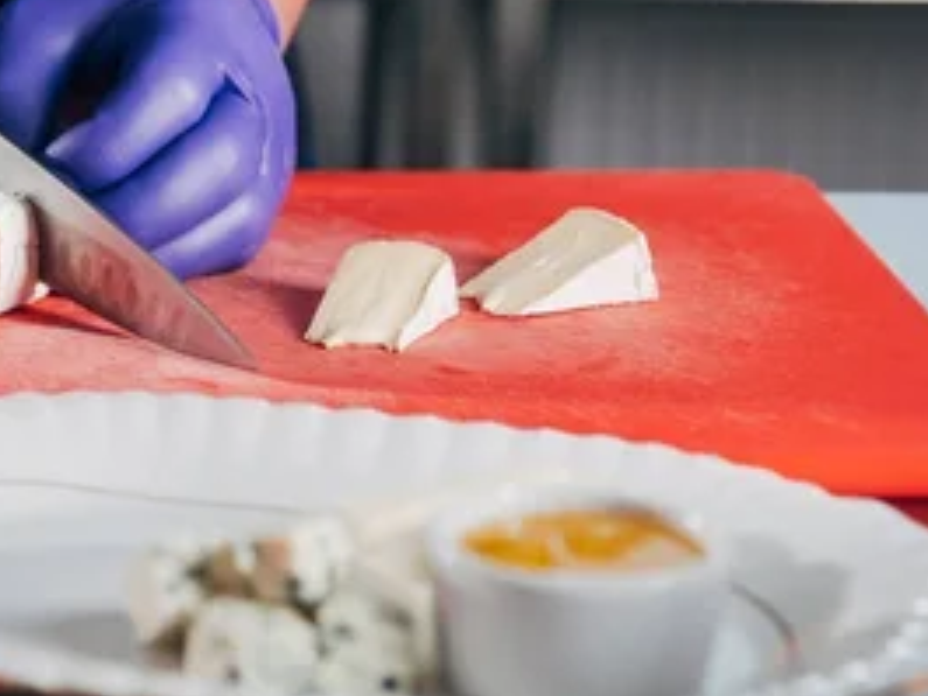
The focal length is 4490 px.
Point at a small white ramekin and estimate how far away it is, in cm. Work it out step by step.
Position in the image: (572, 613)
Opposite edges: (439, 599), (719, 624)
Apparent span = sqrt((719 - 439)**2 + (624 - 599)**2) = 281 px
True span ~ 6.1 cm
Distance = focal length * true span / apparent span = 4490 * 6.1 / 281 = 97.5 cm
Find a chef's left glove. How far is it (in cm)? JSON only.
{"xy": [152, 92], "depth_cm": 139.0}
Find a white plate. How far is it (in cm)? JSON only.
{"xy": [145, 470], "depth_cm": 111.4}
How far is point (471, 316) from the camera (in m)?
1.36
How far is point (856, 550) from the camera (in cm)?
104.2
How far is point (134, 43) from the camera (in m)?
1.43
